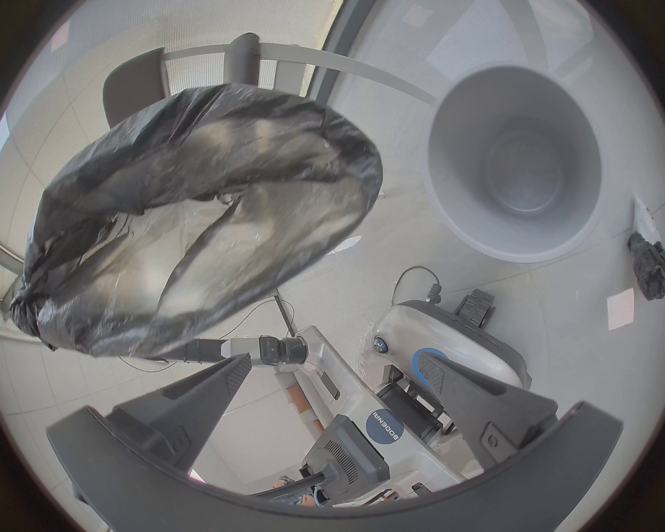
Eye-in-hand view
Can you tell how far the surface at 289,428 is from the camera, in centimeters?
224.9 centimeters
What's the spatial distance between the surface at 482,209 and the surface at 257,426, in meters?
3.619 meters
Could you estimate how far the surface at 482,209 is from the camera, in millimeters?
253 millimeters
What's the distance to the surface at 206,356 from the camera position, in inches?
14.3 inches
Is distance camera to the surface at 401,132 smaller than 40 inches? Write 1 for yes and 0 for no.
1
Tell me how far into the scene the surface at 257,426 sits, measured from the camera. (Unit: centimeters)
217.5 centimeters
